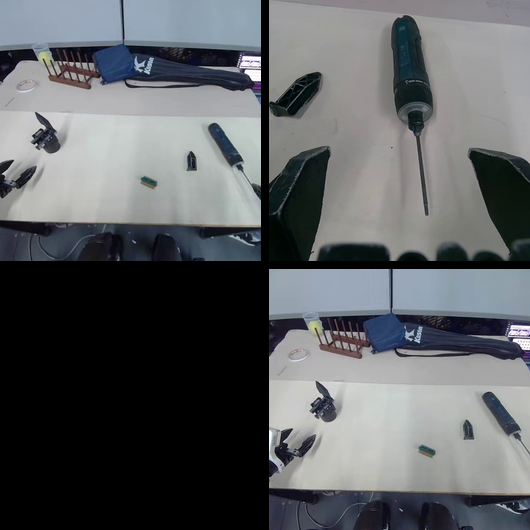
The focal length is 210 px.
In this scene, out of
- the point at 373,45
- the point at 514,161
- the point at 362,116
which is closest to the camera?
the point at 514,161

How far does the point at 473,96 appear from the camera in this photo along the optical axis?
242 mm

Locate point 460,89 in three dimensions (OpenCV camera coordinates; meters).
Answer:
(0.069, -0.047, 0.247)

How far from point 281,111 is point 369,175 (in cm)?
11.7

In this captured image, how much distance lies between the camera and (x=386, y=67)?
0.264 m

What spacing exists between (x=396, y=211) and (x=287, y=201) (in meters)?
0.123

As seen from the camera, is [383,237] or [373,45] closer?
[383,237]

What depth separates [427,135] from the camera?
0.211 meters

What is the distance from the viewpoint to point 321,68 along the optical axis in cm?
25.7

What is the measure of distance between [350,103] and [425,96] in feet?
0.268

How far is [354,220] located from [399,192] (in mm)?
42

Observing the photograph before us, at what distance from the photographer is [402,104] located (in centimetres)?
20.4

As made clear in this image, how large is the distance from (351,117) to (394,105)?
0.157ft

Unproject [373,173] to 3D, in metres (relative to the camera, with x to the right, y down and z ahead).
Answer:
(-0.023, 0.038, 0.187)

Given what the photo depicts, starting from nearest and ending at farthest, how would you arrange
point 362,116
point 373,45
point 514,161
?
point 514,161, point 362,116, point 373,45

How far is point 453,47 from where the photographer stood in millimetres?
293

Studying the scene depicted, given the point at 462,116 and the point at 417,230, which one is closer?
the point at 417,230

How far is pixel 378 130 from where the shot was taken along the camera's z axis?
0.695 feet

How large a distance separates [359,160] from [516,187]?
142 millimetres

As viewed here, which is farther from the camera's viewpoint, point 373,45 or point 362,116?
point 373,45

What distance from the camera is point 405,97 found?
0.204 m

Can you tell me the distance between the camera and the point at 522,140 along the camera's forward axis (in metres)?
0.213

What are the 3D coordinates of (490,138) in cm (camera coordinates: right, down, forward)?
(8.8, 0.8, 21.2)
